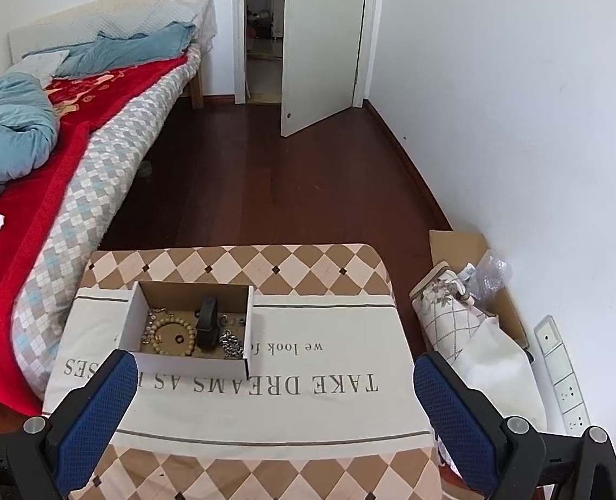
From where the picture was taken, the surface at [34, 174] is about 670 millimeters away.
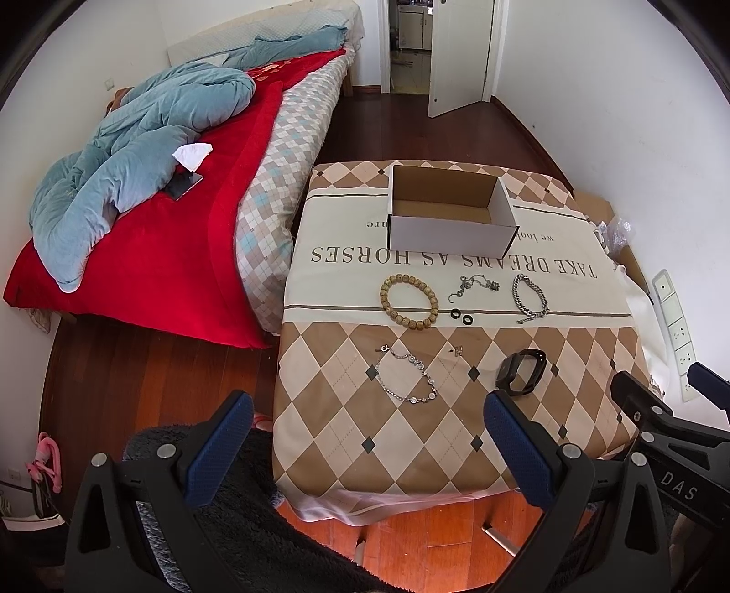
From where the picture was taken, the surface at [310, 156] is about 591 millimeters away.
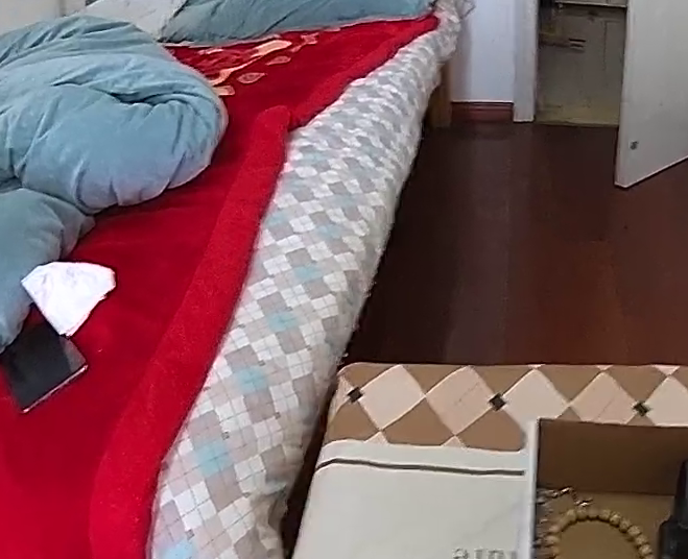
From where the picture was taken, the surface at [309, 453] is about 609 millimeters away.
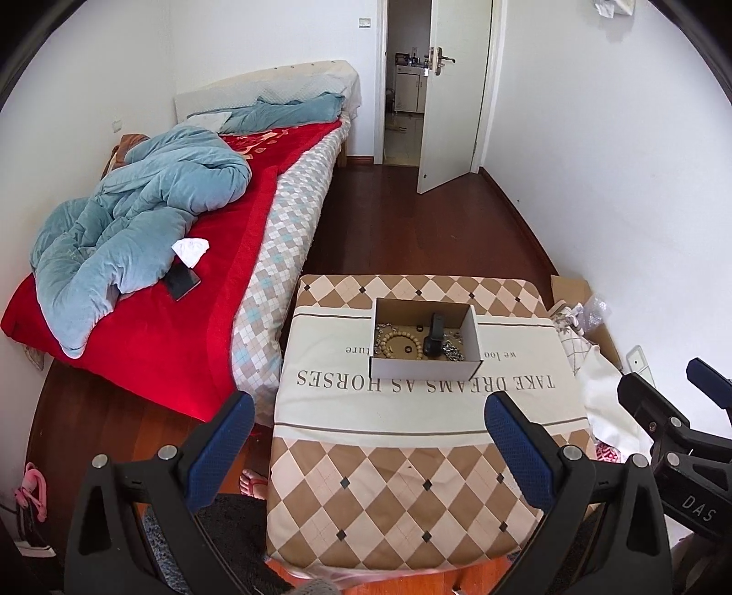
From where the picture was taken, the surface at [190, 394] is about 541 millimeters away.
